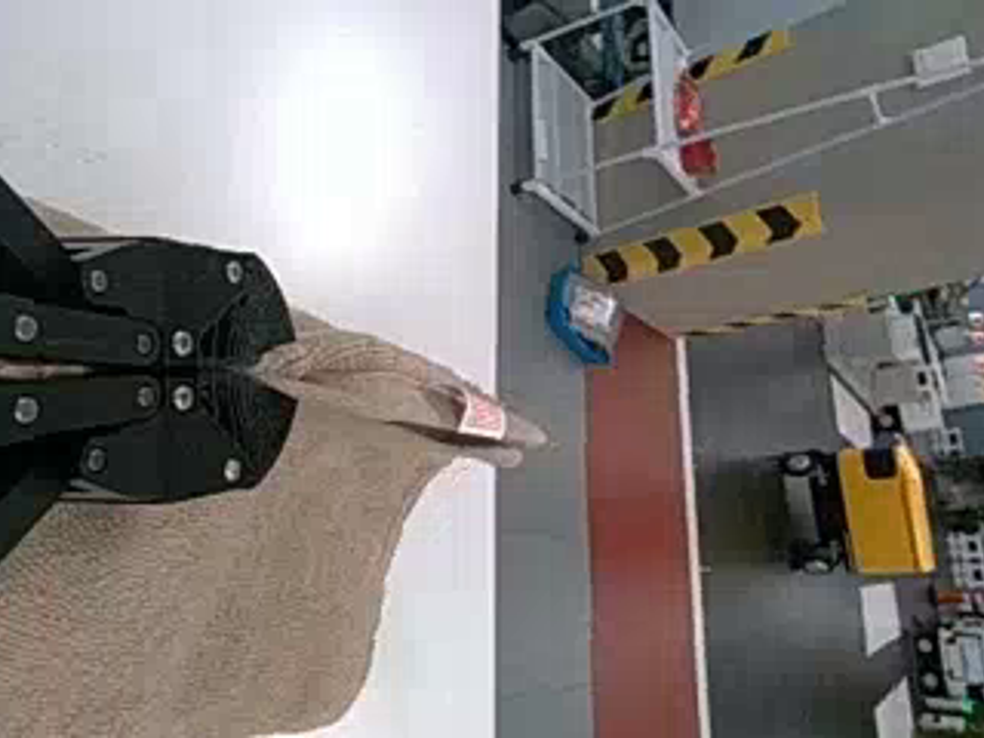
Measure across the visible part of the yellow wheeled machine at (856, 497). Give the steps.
Physical size ~ 69.9 cm
Endpoints: (852, 451), (864, 574)
Size in pixels = sqrt((864 - 852)**2 + (574 - 451)**2) = 124 px
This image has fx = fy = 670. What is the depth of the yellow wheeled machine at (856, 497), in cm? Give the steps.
Depth = focal length * physical size / size in pixels = 670 * 69.9 / 124 = 377.7 cm
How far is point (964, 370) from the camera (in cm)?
1177.7
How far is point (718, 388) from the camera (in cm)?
342.4
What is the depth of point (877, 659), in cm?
558.7
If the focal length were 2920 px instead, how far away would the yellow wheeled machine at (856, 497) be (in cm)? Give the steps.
Depth = focal length * physical size / size in pixels = 2920 * 69.9 / 124 = 1646.0 cm
